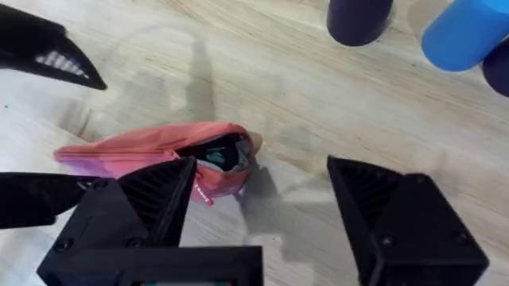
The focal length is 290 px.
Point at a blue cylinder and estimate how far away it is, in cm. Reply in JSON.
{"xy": [460, 33], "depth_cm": 30.3}
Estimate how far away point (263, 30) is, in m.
0.40
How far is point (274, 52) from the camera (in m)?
0.40
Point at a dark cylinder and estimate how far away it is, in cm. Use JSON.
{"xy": [359, 19], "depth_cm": 32.8}
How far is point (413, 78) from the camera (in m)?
0.36
